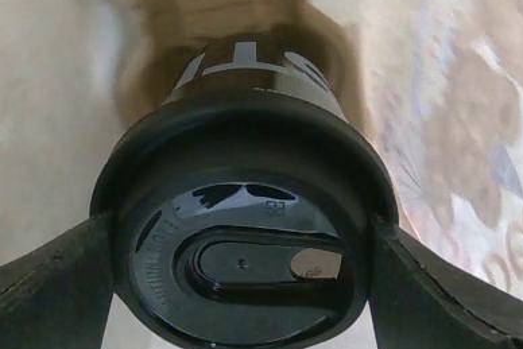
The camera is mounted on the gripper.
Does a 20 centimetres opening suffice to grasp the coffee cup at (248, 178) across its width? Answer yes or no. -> Yes.
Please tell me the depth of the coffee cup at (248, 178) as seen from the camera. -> 125 millimetres.
